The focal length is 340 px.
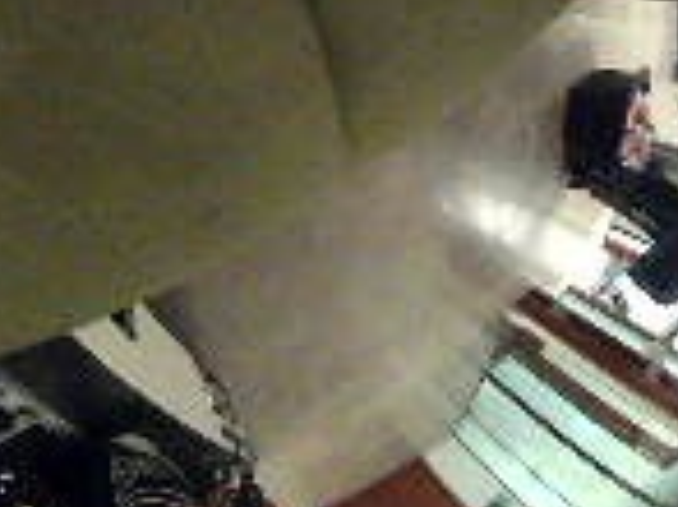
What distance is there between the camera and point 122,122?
138mm

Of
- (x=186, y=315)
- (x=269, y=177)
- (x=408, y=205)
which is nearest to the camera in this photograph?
(x=269, y=177)

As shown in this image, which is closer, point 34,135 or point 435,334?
point 34,135

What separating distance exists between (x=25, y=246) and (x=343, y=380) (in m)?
1.502

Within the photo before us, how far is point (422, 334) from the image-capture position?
5.570 feet

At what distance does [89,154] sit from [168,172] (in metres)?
0.043

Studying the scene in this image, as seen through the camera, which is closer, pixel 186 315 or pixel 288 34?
pixel 288 34

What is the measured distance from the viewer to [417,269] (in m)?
1.323

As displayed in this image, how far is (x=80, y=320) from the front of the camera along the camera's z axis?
0.204 metres

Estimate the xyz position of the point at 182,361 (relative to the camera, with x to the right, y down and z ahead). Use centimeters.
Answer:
(-30.2, 24.8, 72.5)

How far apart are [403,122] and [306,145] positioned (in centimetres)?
8.3

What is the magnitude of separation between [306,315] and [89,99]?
1023mm

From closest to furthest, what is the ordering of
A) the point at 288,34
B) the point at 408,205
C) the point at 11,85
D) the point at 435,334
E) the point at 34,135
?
the point at 11,85
the point at 34,135
the point at 288,34
the point at 408,205
the point at 435,334

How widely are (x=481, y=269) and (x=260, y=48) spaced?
1703mm

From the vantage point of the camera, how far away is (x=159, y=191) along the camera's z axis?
0.565ft

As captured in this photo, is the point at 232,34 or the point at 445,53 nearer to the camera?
the point at 232,34

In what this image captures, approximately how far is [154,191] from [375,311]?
1198mm

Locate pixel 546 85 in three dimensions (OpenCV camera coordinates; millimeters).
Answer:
(887, -563, 1275)

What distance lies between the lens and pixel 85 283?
185 mm

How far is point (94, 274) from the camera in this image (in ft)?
0.604

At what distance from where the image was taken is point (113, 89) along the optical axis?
4.96 inches

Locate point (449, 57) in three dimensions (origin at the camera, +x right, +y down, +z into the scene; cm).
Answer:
(9.2, -13.7, 24.1)

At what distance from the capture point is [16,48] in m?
0.089
